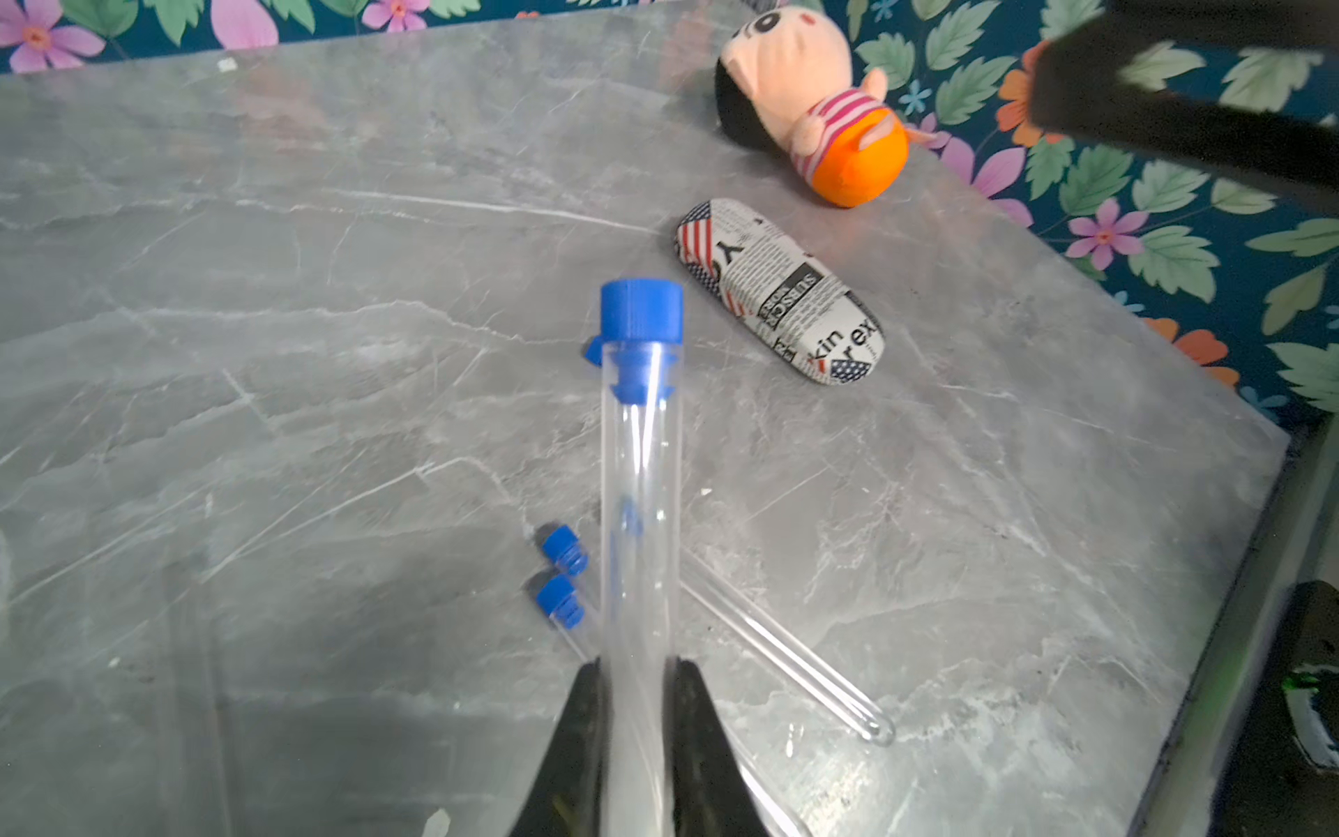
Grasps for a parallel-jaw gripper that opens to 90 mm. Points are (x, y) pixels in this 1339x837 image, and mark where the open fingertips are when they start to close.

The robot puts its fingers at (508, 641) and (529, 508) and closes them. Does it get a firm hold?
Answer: No

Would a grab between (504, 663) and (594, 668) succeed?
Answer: No

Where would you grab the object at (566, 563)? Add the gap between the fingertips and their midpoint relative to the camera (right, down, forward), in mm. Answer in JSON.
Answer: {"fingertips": [[518, 576], [607, 579]], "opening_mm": 41, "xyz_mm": [-40, 70, 221]}

